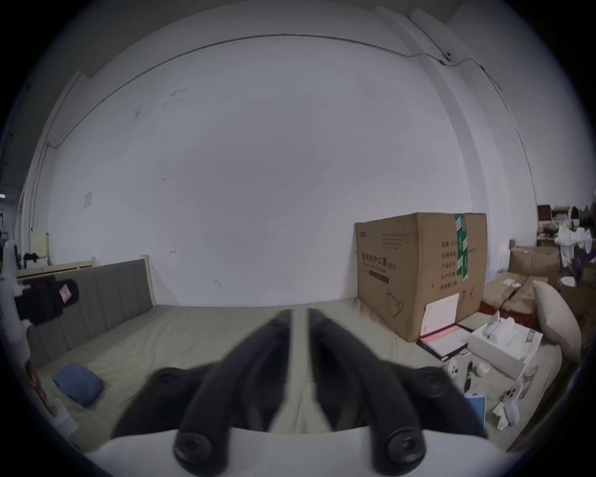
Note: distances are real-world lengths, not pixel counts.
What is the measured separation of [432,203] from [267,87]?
1.653 meters

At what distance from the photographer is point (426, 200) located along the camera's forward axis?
1.142 metres

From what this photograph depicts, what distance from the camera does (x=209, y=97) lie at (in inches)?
40.94

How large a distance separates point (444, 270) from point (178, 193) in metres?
1.566

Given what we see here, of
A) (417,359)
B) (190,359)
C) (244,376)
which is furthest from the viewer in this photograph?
(190,359)

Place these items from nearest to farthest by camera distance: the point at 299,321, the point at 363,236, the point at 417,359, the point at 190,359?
the point at 417,359, the point at 190,359, the point at 299,321, the point at 363,236

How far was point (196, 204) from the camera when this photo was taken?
1047mm

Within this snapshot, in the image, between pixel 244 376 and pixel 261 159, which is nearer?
pixel 244 376

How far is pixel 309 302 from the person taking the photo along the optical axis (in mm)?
1100

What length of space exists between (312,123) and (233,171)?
2.162 ft

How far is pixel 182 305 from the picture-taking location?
103.7 cm

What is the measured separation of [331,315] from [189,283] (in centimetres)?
95.3

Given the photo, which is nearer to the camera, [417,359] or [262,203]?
[417,359]

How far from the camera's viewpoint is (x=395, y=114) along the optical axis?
3.693 ft

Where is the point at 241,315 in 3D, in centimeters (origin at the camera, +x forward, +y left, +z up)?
(92.7, 32.5, -44.2)

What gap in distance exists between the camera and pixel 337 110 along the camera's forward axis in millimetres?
1104

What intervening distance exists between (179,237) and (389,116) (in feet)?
6.198

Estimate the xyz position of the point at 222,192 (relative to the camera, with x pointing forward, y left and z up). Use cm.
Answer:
(106.0, 49.5, 30.1)

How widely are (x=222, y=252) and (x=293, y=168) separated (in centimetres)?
71.6

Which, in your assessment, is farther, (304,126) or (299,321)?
(304,126)

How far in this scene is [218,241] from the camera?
1.060 meters

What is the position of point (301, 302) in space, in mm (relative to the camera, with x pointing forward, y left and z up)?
(1096, -25, -413)

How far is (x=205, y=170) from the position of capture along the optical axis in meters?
1.049
